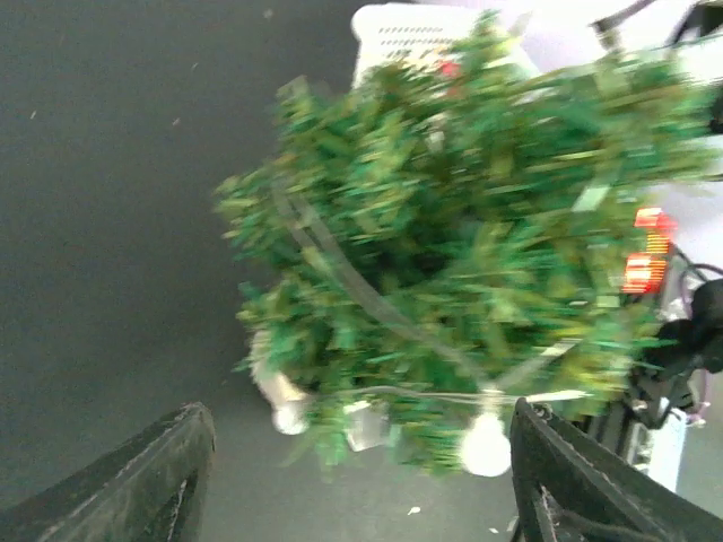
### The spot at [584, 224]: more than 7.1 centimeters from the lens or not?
yes

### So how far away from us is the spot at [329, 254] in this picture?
16.2 centimeters

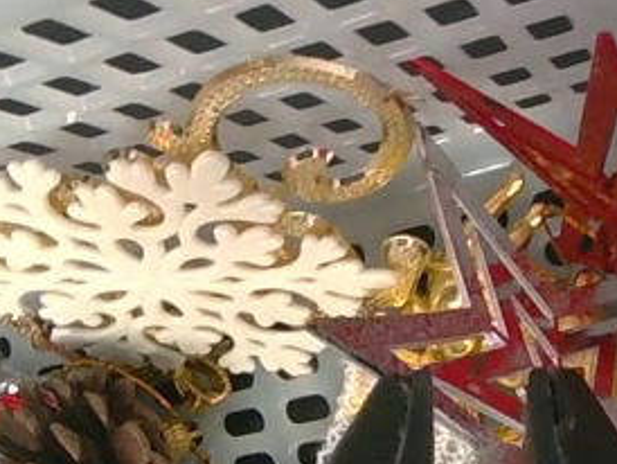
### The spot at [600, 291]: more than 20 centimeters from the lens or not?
no

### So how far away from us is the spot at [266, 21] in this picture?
11.3 centimeters

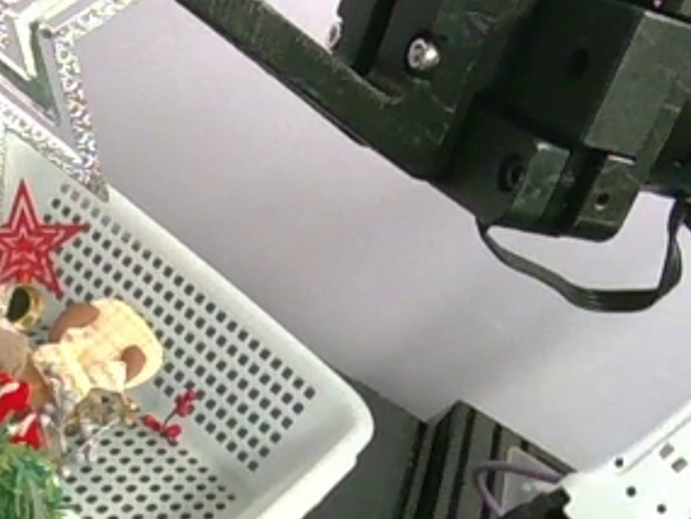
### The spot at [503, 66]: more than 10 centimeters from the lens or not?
yes

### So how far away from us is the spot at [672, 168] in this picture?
25.3 centimeters

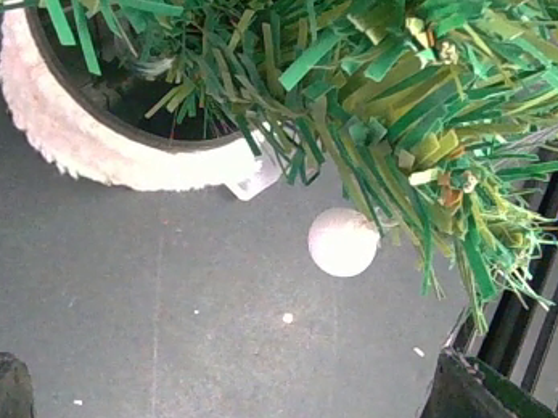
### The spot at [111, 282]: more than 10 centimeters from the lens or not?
yes

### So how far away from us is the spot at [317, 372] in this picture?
29.0 centimeters

